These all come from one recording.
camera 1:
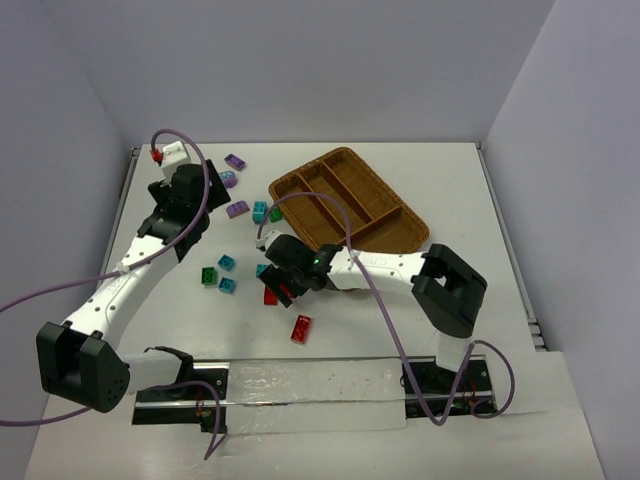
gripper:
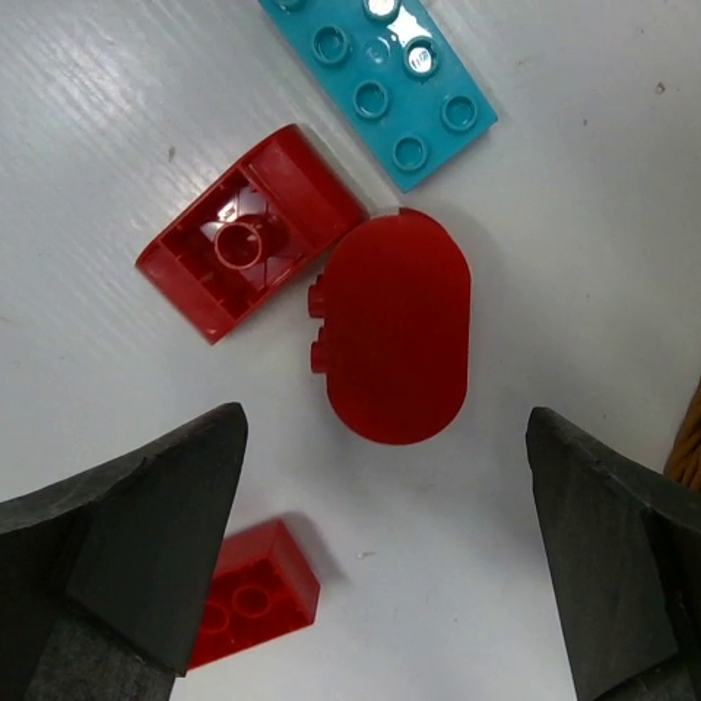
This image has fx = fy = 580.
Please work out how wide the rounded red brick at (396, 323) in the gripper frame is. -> Roughly 1.6 inches.
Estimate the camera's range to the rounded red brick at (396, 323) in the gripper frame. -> Roughly 6.1 inches.
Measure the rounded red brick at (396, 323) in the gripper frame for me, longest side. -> Roughly 2.5 inches.
